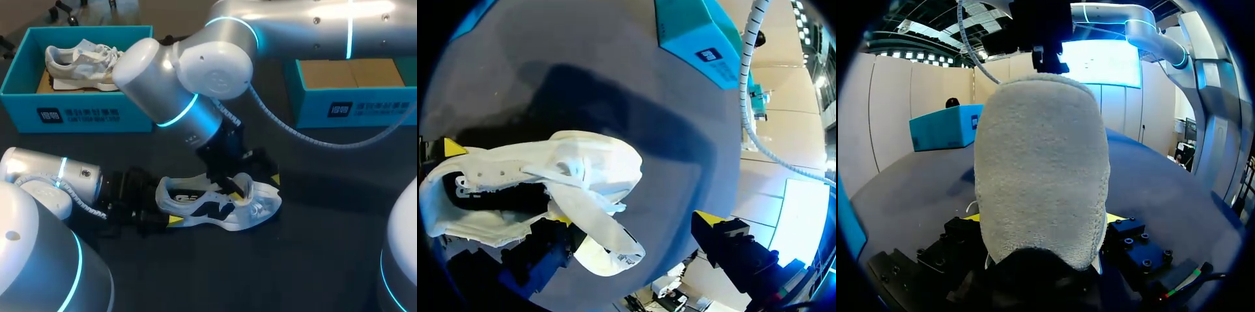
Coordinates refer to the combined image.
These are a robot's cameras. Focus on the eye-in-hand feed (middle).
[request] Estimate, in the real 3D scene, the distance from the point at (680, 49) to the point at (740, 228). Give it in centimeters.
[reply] Best guess: 35.2 cm.
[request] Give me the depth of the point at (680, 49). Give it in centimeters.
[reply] The depth is 25.0 cm.
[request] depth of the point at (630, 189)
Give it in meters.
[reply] About 0.176 m.
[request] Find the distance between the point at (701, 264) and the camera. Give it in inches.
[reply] It's about 65.0 in away.
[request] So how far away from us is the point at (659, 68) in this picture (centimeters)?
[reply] The depth is 25.5 cm.
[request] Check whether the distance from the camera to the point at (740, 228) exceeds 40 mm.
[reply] yes
